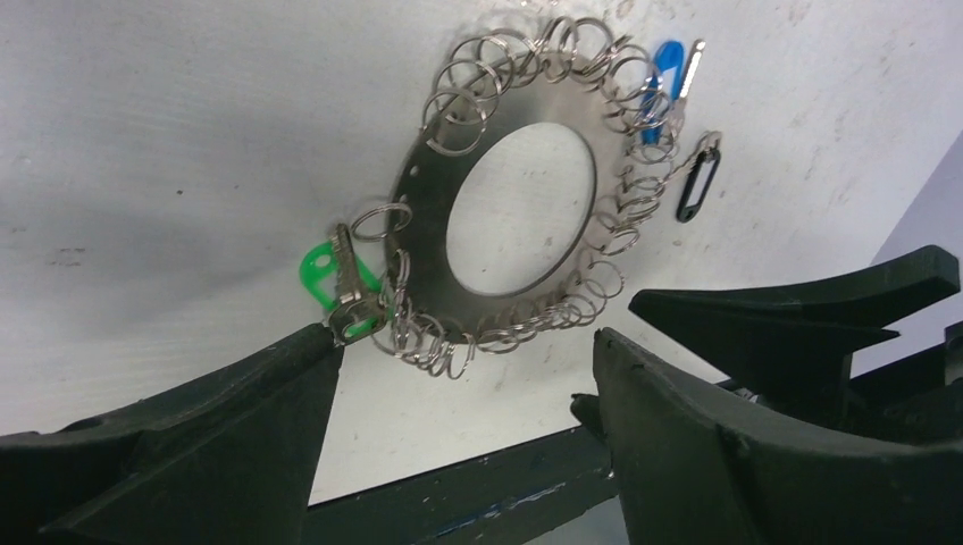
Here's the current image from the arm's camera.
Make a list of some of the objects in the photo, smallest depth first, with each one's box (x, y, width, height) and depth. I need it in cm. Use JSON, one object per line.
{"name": "green key tag", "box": [299, 242, 83, 94], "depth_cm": 17.8}
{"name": "metal ring plate", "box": [386, 77, 239, 266], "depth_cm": 18.6}
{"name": "silver key", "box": [329, 224, 57, 121], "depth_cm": 19.8}
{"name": "black key tag", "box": [677, 148, 44, 75], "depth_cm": 29.5}

